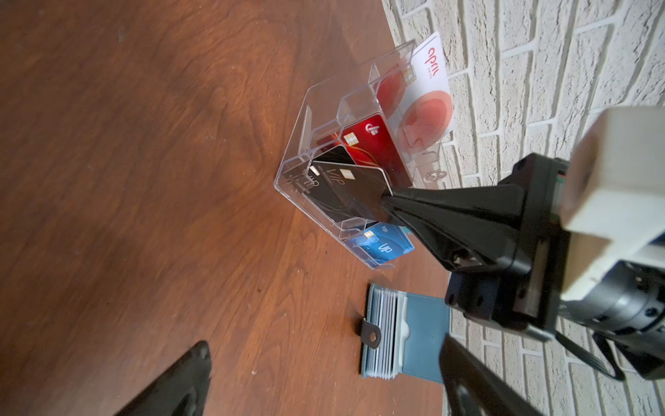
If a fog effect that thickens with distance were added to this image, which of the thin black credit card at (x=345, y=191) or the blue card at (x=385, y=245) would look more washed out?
the blue card
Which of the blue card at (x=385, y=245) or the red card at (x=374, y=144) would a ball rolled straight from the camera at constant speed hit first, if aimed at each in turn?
the red card
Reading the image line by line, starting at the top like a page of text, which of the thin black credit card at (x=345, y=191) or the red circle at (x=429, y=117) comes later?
the thin black credit card
